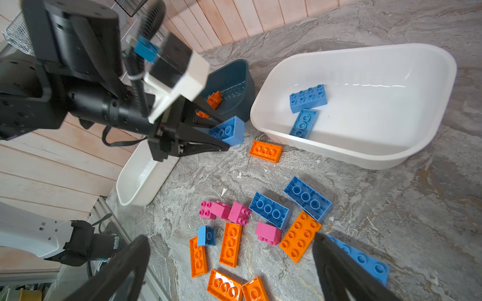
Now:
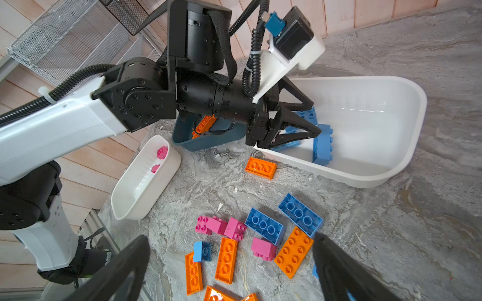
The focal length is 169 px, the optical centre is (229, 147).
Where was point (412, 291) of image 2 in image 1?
[428, 276]
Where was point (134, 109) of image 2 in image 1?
moved
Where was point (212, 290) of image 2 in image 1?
[217, 273]
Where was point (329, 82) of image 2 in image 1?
[341, 56]
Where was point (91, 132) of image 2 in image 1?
moved
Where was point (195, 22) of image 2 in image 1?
moved
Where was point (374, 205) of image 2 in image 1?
[388, 187]
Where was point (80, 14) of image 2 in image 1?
out of view
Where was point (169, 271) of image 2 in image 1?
[174, 254]
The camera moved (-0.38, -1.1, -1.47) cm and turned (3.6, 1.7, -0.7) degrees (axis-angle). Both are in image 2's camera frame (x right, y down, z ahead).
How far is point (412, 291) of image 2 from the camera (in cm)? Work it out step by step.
Same point in image 1: (428, 276)
Lens distortion: small, but non-square pixels can throw off triangulation
Depth by eye ≈ 19.2 cm
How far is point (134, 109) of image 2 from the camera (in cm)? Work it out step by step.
Same point in image 1: it moved, so can't triangulate
Depth by eye ≈ 19.4 cm
